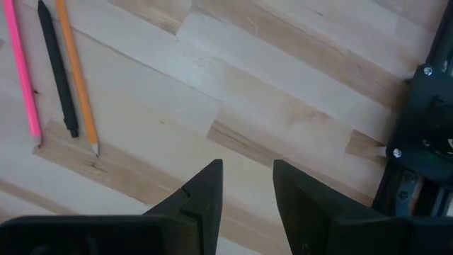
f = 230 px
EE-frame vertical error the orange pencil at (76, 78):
Up 2.1 centimetres.
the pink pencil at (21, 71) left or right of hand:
Left.
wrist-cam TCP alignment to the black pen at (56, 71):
Left 18.7 centimetres / up 2.9 centimetres.
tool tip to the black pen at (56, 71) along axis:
14.5 centimetres.
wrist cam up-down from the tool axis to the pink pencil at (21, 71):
Up 3.0 centimetres.
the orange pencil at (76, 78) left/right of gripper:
Left.
